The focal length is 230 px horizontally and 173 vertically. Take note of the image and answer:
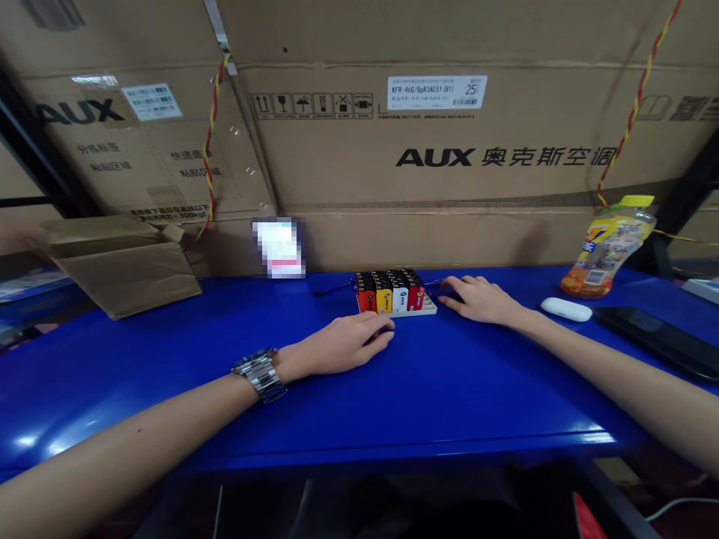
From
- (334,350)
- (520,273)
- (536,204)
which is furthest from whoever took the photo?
(520,273)

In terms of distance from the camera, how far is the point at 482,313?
31.0 centimetres

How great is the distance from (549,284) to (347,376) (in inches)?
17.61

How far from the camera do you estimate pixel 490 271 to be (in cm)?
51.8

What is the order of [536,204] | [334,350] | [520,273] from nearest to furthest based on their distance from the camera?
[334,350] → [536,204] → [520,273]

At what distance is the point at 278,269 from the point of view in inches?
20.75

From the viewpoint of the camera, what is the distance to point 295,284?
522mm

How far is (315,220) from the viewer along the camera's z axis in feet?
1.566

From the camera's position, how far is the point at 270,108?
361 mm

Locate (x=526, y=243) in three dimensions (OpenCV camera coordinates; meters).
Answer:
(0.373, -0.076, 0.499)

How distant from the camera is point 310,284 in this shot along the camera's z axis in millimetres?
519

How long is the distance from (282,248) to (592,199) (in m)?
0.638

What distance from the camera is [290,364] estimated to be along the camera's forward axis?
0.241 m

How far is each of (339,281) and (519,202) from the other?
420 mm

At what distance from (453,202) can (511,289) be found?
24.9 cm

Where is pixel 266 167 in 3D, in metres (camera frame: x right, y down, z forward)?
(-0.163, -0.238, 0.414)

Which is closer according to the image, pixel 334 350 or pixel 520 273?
pixel 334 350

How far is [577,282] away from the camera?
1.276 ft

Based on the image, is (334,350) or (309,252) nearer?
(334,350)

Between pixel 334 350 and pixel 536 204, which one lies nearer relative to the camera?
pixel 334 350

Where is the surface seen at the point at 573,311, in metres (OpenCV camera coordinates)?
(0.320, 0.084, 0.333)

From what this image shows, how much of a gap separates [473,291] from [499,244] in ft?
0.817

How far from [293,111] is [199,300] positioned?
0.460 meters
